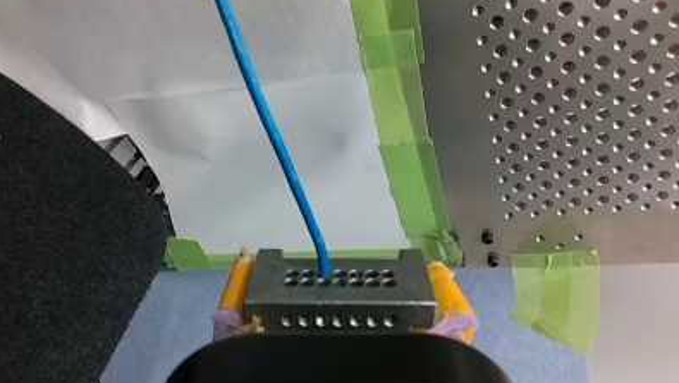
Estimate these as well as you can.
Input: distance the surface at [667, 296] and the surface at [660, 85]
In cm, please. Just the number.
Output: 41.5
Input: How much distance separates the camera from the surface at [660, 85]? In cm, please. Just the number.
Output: 33.6
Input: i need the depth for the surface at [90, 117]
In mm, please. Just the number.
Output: 506
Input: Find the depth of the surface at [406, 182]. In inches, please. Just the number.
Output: 17.3
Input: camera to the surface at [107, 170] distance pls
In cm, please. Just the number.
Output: 51.4
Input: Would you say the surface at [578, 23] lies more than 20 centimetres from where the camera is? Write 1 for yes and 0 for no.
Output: 1
